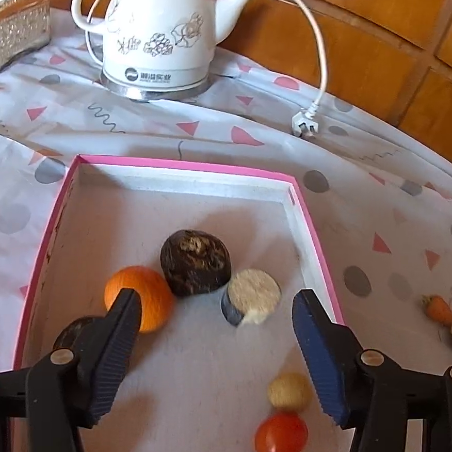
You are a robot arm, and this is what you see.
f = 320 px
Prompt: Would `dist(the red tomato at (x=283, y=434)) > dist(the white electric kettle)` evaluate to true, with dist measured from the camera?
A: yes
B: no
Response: B: no

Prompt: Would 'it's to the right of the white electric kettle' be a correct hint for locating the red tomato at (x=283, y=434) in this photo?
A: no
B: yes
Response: B: yes

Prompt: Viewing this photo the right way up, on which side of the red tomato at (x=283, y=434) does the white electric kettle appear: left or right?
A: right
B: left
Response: B: left

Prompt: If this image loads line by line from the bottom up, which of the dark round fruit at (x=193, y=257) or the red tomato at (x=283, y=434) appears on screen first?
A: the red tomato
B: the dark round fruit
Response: A: the red tomato

